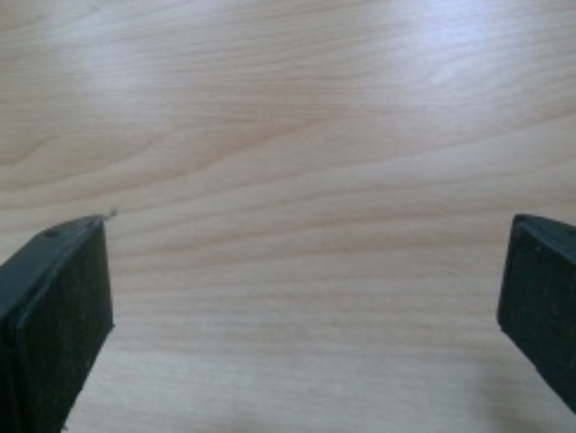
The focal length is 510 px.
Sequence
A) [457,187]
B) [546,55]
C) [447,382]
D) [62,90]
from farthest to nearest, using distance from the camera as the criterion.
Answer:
[62,90] > [546,55] > [457,187] > [447,382]

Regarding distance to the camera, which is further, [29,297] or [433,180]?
[433,180]

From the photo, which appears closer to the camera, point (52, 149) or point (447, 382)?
point (447, 382)

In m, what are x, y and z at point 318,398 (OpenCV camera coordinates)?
(0.007, 0.043, 0.122)

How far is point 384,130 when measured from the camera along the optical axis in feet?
0.550

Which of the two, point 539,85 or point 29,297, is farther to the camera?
point 539,85

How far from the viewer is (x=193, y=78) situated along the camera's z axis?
0.206 metres

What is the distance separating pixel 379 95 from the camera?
0.178 metres

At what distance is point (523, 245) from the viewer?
0.300 feet

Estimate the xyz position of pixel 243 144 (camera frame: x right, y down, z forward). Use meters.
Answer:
(-0.016, -0.025, 0.177)

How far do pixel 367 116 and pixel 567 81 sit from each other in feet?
0.205

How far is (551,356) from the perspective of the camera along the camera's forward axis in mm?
85

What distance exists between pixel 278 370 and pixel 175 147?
93 mm

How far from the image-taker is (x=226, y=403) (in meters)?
0.125

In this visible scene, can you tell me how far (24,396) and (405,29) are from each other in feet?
0.590

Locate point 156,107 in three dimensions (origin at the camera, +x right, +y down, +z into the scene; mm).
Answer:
(-52, -43, 201)

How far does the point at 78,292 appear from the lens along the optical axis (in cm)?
8.3

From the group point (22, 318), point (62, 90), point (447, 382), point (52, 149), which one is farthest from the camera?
point (62, 90)

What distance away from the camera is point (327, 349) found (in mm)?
128

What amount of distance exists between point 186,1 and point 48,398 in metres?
0.218

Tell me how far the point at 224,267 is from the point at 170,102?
8.3cm

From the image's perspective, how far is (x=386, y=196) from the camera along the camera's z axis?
152mm

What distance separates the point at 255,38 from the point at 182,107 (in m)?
0.045
